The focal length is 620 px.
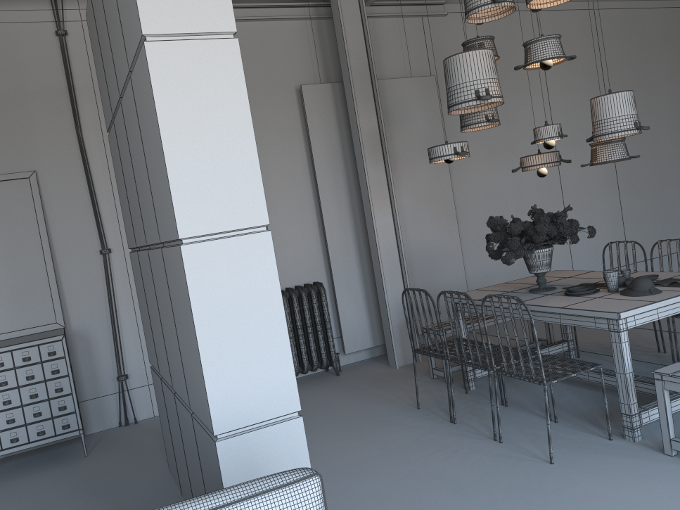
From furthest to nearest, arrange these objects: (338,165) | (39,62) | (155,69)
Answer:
(338,165), (39,62), (155,69)

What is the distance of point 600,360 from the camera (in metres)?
5.45

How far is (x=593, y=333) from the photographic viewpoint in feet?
21.1

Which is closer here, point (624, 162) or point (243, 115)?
point (243, 115)

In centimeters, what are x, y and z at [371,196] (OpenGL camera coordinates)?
(32, 58, -623)

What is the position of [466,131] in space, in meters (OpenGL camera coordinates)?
(1.05, 1.03, -5.21)

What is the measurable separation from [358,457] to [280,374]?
1742 millimetres

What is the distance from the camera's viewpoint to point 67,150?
5.66 metres

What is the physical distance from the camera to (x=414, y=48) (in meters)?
7.18

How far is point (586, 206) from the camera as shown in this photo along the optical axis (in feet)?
27.0

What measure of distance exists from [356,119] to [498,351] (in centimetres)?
277

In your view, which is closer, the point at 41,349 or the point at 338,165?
the point at 41,349

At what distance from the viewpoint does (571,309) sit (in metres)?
3.95

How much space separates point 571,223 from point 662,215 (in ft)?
16.4

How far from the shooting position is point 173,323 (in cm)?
304

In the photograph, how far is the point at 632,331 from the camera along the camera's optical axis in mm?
6236

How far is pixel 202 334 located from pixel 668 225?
822 centimetres

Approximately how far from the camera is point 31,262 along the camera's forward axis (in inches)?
215

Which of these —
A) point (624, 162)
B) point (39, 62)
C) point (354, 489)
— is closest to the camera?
point (354, 489)

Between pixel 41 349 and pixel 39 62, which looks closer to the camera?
pixel 41 349

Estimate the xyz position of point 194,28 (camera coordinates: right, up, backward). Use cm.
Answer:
(-60, 93, -254)

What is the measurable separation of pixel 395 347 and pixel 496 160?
2822 mm

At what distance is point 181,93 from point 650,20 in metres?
8.42
